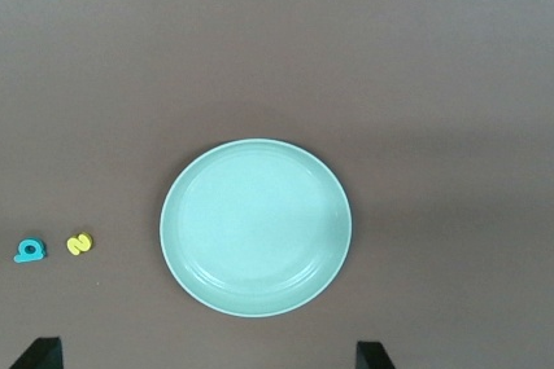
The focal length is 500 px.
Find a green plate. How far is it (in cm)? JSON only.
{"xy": [254, 228], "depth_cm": 54.3}
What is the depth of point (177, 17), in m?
0.484
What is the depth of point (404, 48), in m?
0.499
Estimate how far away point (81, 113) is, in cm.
50.6
